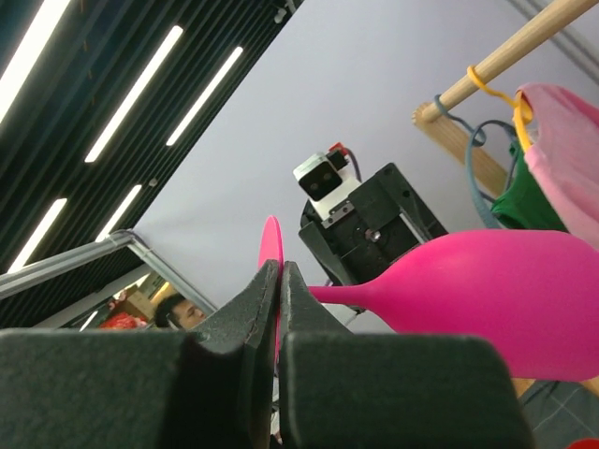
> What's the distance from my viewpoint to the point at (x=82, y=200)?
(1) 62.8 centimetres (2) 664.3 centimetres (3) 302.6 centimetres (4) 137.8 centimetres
(3)
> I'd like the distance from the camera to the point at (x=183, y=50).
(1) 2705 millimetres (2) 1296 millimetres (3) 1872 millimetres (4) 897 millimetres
(1)
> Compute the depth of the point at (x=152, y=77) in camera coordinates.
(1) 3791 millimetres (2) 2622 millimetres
(2)
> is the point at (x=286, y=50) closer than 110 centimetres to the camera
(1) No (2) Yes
(2)
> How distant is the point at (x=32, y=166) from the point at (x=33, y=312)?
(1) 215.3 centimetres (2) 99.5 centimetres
(1)
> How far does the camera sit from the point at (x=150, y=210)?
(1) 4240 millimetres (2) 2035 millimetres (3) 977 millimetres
(3)
